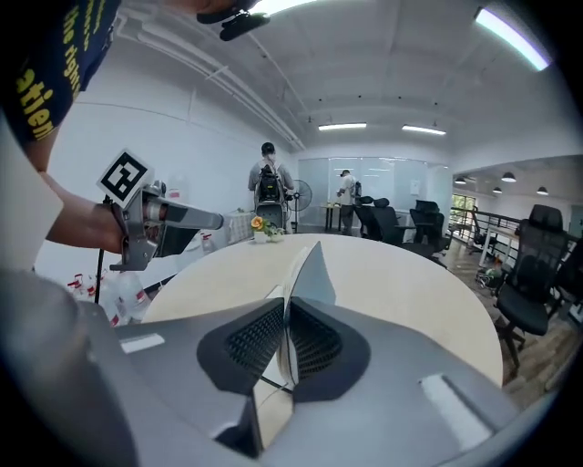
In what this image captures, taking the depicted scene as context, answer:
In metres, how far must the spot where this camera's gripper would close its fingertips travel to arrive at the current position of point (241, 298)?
0.255

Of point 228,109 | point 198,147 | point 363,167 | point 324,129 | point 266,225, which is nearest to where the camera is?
point 266,225

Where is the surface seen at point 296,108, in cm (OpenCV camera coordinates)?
(15.7, -334.3, 300.8)

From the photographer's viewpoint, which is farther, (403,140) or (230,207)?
(403,140)

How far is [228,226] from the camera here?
2.187m

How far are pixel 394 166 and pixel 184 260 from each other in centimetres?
551.2

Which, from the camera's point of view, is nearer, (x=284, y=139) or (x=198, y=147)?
(x=198, y=147)

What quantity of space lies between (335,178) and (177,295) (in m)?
4.713

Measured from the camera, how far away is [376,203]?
172.9 cm

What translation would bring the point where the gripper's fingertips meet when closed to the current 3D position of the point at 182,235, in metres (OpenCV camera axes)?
(-0.180, -0.044, 0.095)

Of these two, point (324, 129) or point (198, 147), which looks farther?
point (324, 129)

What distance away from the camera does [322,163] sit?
167.23 inches

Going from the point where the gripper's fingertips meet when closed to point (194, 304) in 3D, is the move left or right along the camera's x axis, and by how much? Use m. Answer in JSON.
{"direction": "left", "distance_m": 0.224}

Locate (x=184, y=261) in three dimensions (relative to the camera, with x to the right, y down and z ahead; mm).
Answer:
(-1322, 381, 1439)

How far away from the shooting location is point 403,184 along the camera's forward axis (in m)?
3.473

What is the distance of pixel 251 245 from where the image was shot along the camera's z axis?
68.3 cm

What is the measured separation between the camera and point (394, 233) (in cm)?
153.5

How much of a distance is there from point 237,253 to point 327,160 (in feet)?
14.936

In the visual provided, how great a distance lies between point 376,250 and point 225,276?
639 mm

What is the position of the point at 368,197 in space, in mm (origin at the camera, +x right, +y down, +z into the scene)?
(1161, -497, 1863)

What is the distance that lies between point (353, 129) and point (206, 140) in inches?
167.21

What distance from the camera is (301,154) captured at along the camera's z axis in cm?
439.0

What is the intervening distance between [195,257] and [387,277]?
189.6cm

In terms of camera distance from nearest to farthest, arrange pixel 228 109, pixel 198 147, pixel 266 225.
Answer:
pixel 266 225, pixel 198 147, pixel 228 109

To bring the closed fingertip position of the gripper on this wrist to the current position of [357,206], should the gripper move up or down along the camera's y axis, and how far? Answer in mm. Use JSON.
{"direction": "up", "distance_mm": 441}

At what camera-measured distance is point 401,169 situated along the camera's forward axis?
338.3cm

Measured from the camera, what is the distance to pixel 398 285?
0.324 m
